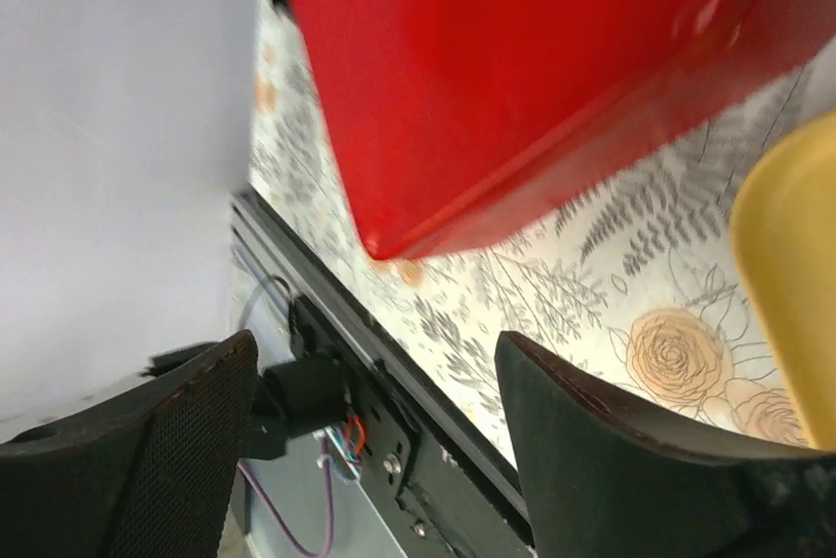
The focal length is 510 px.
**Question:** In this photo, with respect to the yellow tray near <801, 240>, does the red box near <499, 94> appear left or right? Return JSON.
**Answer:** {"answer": "left"}

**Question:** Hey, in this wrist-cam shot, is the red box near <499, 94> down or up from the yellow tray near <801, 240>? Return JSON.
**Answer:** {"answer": "up"}

